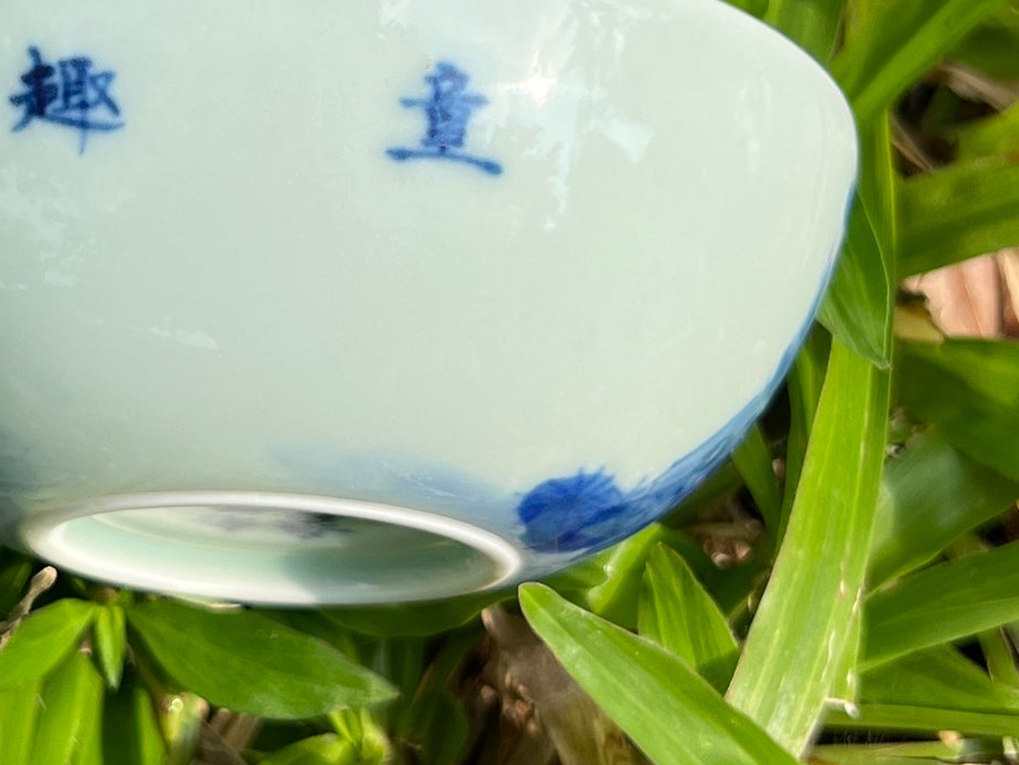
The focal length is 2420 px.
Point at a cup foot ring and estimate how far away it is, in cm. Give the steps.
Pixel: (272, 549)
Edges: (20, 533), (521, 563)
Apparent size = √((521 - 20)² + (563 - 533)²) = 502 px
Actual size ≈ 4.2 cm
Depth = focal length × actual size / apparent size = 2420 × 4.2 / 502 = 20.2 cm
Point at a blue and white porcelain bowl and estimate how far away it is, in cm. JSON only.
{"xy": [288, 237], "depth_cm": 15.9}
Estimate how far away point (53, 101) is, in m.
0.16
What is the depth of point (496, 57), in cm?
15.7
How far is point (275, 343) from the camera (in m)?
0.16
